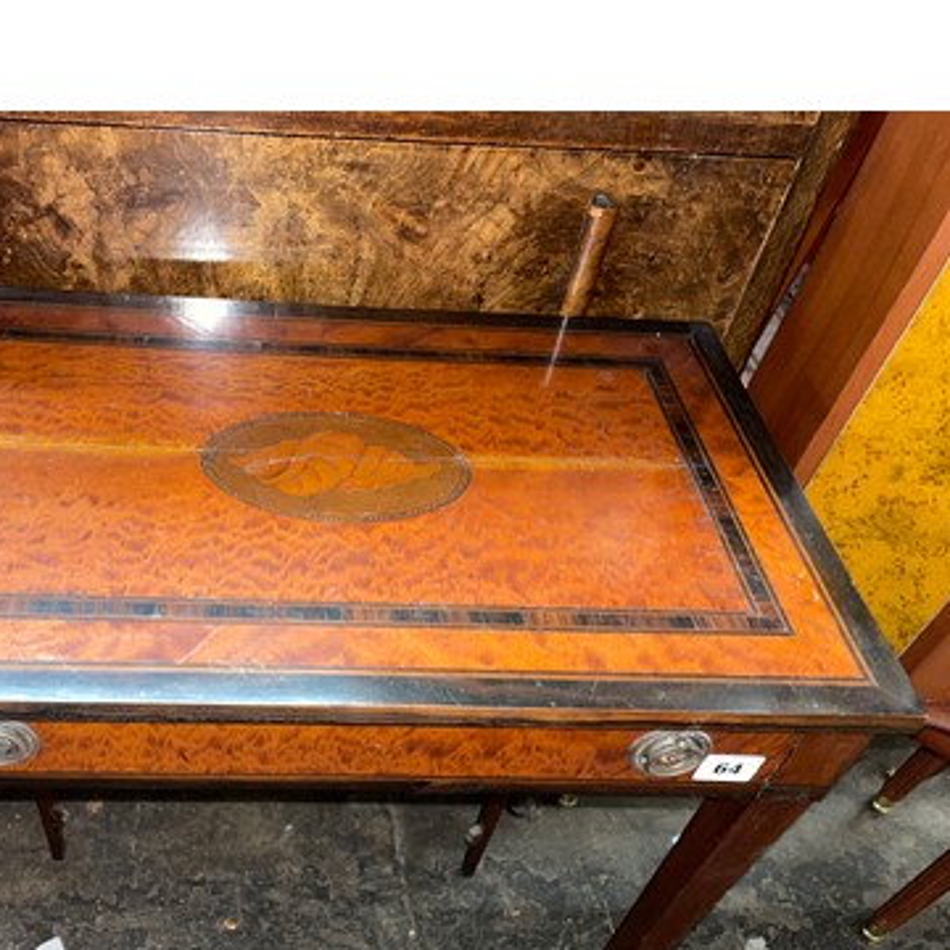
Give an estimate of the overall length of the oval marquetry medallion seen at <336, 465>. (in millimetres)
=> 161
